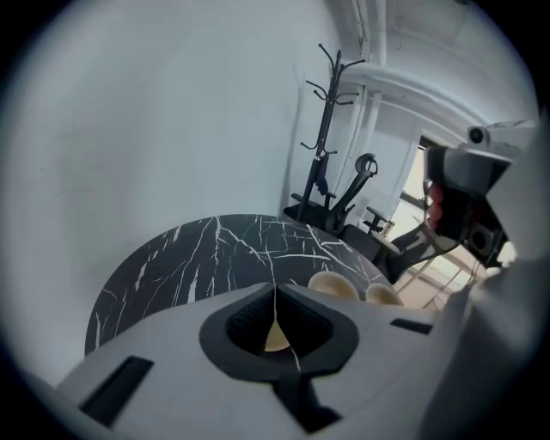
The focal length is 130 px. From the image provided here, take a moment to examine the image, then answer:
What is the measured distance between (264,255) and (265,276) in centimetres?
7.0

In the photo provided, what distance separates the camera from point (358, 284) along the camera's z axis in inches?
12.47

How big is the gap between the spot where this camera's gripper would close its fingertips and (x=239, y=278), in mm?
214

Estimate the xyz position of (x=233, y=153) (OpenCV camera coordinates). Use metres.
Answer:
(-0.189, -0.312, 0.543)

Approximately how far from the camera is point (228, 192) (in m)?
0.625

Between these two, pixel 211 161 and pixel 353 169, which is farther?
pixel 353 169

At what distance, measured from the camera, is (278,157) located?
2.824 feet

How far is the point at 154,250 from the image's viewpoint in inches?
11.28

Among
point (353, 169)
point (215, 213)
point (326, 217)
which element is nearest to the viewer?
point (215, 213)

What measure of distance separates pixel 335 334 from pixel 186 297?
0.292m

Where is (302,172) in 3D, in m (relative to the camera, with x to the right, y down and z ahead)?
(0.273, -0.466, 1.177)

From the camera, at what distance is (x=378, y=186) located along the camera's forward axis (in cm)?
136.7

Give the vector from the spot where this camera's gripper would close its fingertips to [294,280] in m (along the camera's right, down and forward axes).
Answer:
(0.042, 0.096, 0.196)

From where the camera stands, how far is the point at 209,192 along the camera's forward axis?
0.520 meters

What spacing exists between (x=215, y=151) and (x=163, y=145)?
205 millimetres

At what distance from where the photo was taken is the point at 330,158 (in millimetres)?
1440

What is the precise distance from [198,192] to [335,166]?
1.545m

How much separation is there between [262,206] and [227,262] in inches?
27.51

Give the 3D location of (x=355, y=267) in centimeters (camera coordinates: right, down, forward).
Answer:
(26.6, 15.4, 37.3)

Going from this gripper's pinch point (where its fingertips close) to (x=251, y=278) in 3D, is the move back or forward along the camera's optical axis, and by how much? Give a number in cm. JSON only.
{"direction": "forward", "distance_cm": 18.1}

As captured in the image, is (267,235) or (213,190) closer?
(267,235)

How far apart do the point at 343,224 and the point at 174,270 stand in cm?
123.6

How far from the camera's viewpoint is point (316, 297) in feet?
0.247

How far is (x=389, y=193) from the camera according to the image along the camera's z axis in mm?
1320

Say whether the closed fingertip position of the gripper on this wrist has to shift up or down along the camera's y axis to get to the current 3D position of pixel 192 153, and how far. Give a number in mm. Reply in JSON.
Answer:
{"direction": "up", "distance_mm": 293}

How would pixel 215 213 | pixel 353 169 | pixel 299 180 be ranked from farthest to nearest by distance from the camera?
pixel 353 169 → pixel 299 180 → pixel 215 213

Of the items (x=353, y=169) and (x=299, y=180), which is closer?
(x=299, y=180)
